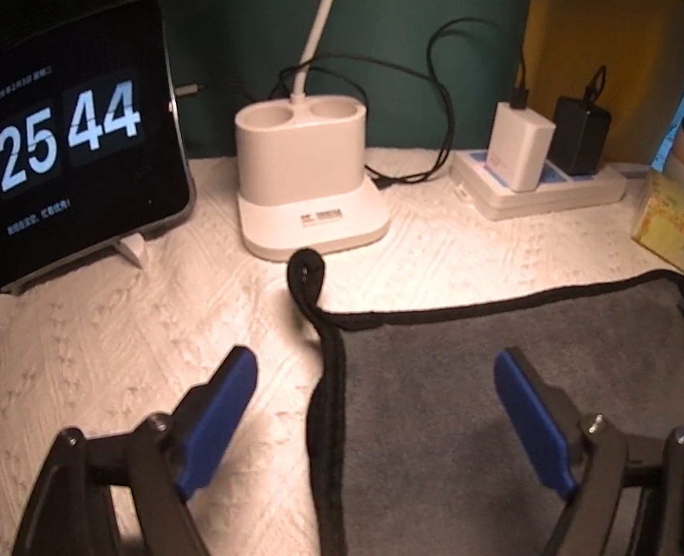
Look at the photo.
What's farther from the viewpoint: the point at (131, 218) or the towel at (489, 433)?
The point at (131, 218)
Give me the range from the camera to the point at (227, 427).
93 millimeters
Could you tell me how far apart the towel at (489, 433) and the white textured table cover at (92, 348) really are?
215 millimeters
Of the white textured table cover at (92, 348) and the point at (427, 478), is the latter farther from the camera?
No
